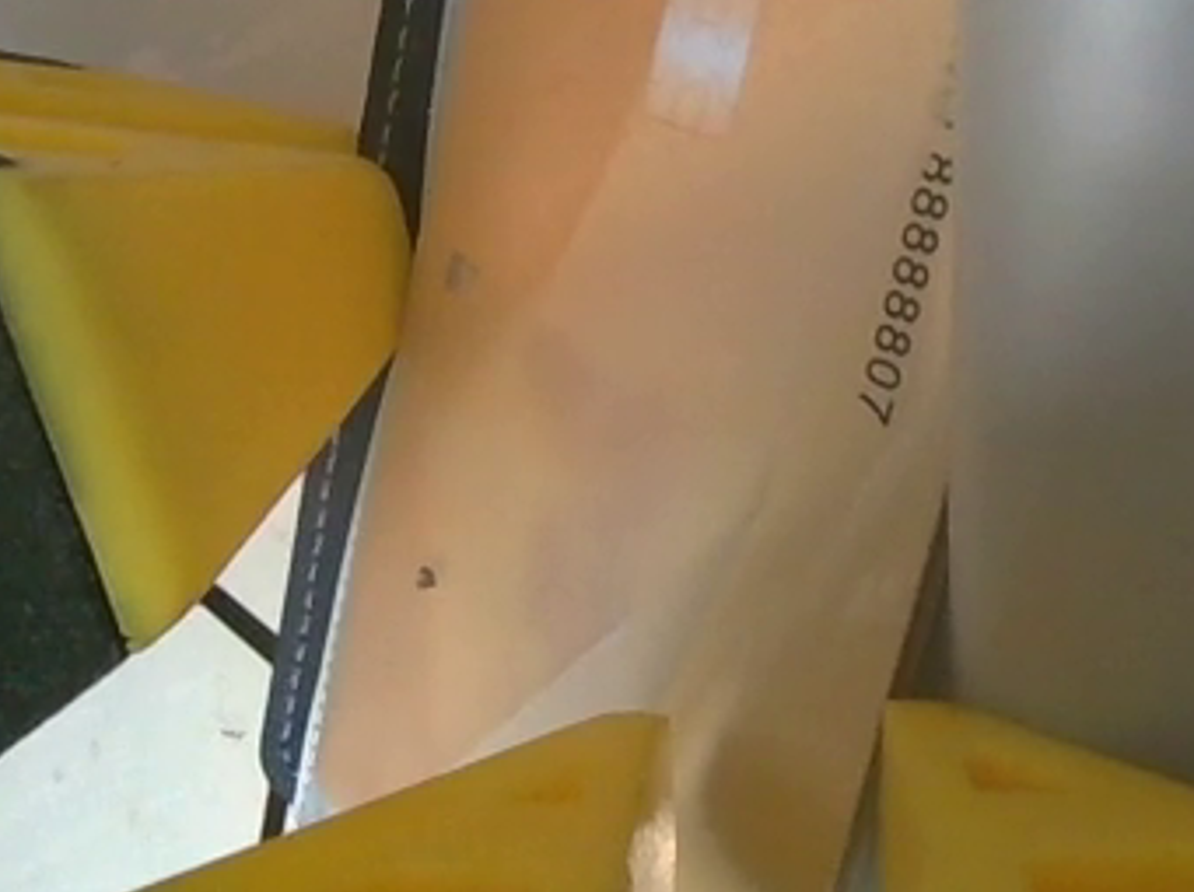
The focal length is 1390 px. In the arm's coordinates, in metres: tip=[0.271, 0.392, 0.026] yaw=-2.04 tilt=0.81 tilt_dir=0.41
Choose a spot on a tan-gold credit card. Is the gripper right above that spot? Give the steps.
Tan-gold credit card: at (642, 292)
Going straight down, the gripper lands at: (806, 766)
Gap right in the picture ≈ -0.014 m
Gap up in the picture ≈ 0.033 m
Picture right, in the arm's axes = (cos(yaw), sin(yaw)) = (cos(-2.04), sin(-2.04)) = (-0.452, -0.892)
Picture up, in the arm's axes = (-sin(yaw), cos(yaw)) = (0.892, -0.452)
Move = gap right * picture right + gap up * picture up = -0.014 * (-0.452, -0.892) + 0.033 * (0.892, -0.452) = (0.036, -0.002) m
New position = tip + move = (0.271, 0.392) + (0.036, -0.002) = (0.307, 0.390) m
Distance to move = sqrt(0.036^2 + (-0.002)^2) = 0.036 m
Lined up (within 0.02 m)? 0.036 >= 0.02, so no
